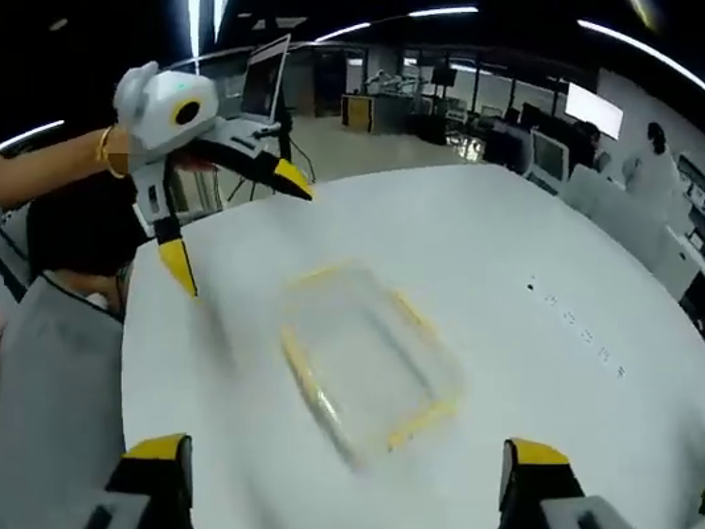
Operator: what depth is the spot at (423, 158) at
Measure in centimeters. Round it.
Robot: 333 cm from the camera.
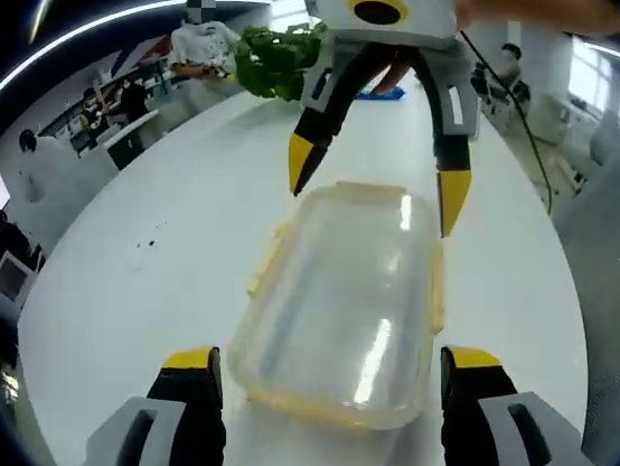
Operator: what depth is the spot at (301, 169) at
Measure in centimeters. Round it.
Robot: 17 cm from the camera.
